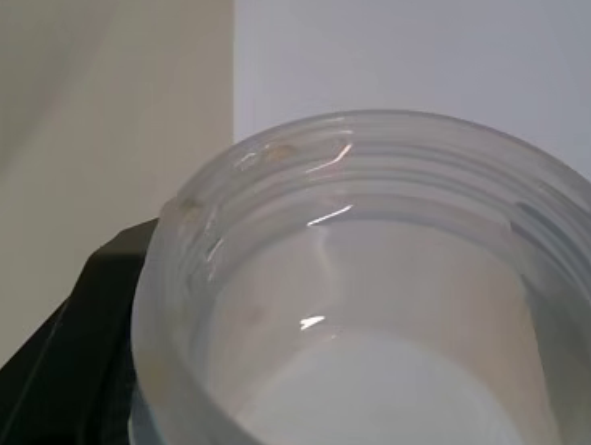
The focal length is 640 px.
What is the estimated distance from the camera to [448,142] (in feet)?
0.255

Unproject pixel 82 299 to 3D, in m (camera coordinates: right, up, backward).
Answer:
(-0.023, -0.008, -0.071)

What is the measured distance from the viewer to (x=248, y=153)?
0.079m

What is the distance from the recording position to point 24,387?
0.065m

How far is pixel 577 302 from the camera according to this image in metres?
0.072

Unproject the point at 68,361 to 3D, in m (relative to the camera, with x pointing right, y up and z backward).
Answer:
(-0.023, -0.014, -0.065)

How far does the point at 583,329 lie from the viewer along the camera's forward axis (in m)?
0.071

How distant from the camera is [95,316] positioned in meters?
0.069

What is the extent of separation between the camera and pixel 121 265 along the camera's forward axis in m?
0.073

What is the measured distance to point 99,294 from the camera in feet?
0.233

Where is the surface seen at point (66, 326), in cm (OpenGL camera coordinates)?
(-2.4, -1.1, -6.8)

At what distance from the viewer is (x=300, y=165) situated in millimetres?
81
